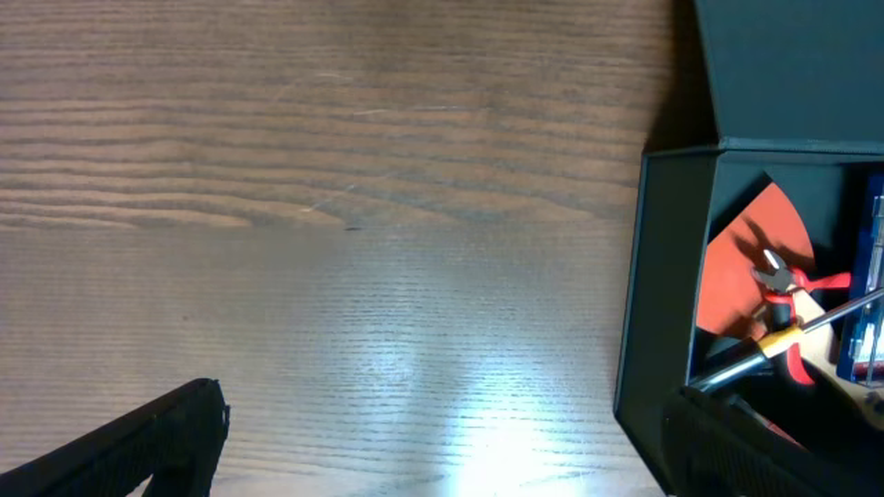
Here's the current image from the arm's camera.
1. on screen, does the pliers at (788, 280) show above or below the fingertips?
In the image, the pliers at (788, 280) is above the fingertips.
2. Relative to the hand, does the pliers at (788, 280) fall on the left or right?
Right for the pliers at (788, 280).
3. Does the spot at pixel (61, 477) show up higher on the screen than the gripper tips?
No.
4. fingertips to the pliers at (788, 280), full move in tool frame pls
Move the gripper 198 millimeters to the right, 57 millimeters down and 152 millimeters forward.
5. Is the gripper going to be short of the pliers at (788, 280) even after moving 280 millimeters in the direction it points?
no
